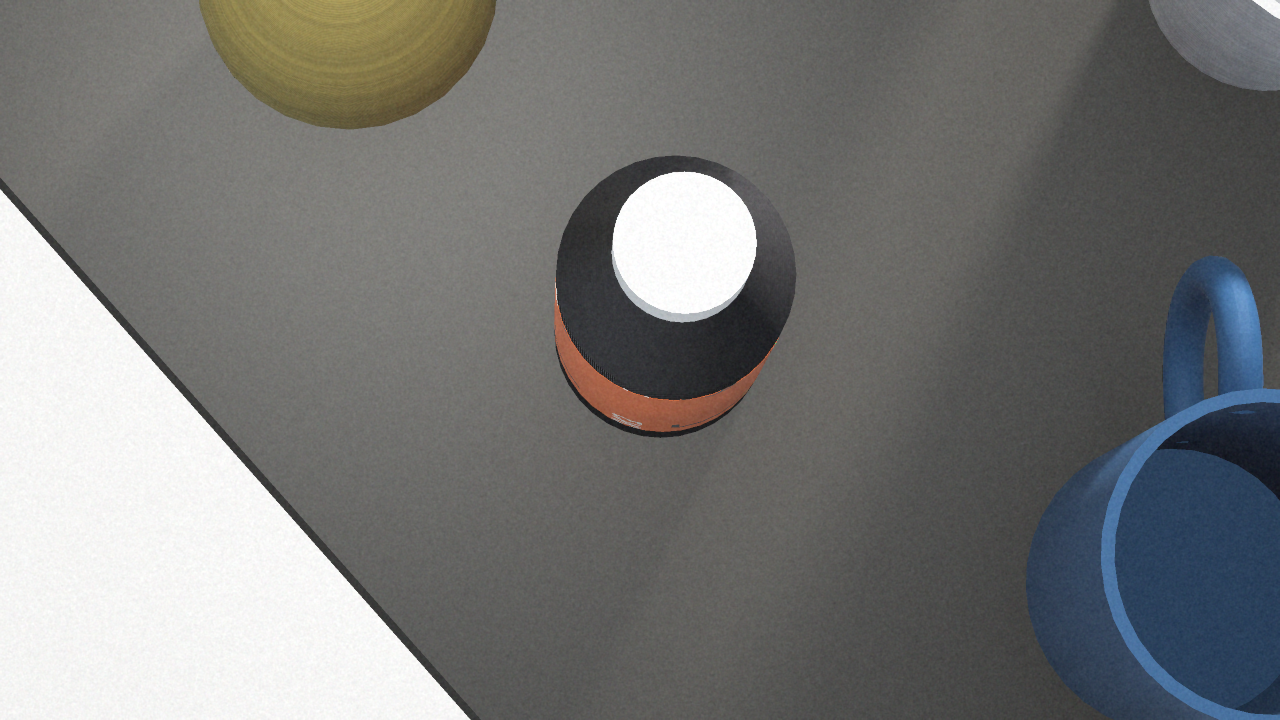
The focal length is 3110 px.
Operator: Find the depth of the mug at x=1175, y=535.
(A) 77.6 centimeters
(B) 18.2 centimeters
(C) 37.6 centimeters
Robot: (A) 77.6 centimeters
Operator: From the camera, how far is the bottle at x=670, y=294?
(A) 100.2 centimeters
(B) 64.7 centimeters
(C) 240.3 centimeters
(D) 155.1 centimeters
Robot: (B) 64.7 centimeters
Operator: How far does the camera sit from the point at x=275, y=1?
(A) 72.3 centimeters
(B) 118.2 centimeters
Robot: (A) 72.3 centimeters
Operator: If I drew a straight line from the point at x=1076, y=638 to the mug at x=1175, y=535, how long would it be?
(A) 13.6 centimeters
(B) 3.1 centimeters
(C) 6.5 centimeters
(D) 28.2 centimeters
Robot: (C) 6.5 centimeters
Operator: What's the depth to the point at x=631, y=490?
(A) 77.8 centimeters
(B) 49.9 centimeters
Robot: (A) 77.8 centimeters
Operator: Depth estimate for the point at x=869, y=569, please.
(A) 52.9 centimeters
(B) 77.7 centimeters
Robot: (B) 77.7 centimeters
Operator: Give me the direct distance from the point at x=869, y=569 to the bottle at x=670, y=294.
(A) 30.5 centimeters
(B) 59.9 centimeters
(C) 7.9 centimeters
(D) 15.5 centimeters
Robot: (D) 15.5 centimeters
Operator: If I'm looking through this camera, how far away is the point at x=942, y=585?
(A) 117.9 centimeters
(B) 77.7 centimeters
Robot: (B) 77.7 centimeters
